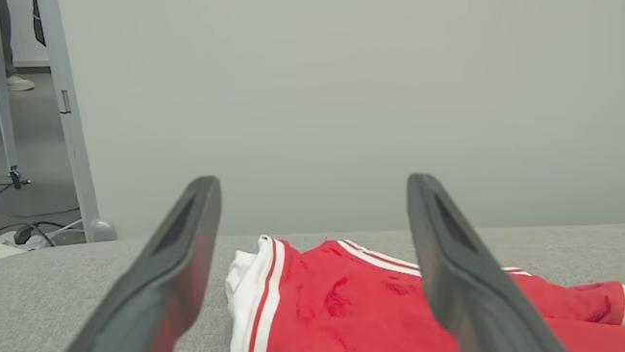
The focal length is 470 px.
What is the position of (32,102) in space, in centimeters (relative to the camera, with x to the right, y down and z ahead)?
(-128.3, -33.8, 207.3)

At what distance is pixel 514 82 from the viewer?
604 mm

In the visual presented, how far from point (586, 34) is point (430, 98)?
0.202 meters

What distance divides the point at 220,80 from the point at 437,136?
0.299 m

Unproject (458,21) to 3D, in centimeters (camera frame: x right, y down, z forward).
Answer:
(17.8, -19.0, 57.2)

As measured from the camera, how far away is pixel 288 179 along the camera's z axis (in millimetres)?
665

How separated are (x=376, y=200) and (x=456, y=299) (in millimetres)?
597

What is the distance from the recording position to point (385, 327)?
310mm

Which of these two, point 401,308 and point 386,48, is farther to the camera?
point 386,48

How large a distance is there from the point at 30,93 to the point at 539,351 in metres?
2.585

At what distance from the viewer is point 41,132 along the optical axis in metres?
1.714

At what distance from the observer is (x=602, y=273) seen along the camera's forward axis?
15.49 inches

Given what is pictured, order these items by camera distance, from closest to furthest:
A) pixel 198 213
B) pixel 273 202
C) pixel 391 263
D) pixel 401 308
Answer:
pixel 198 213 → pixel 401 308 → pixel 391 263 → pixel 273 202

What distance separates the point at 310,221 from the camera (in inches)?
27.27

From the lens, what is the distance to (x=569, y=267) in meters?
0.402

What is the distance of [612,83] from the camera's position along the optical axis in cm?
60.3

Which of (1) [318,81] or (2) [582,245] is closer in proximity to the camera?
(2) [582,245]

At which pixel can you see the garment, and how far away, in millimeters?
(355, 348), 288 millimeters
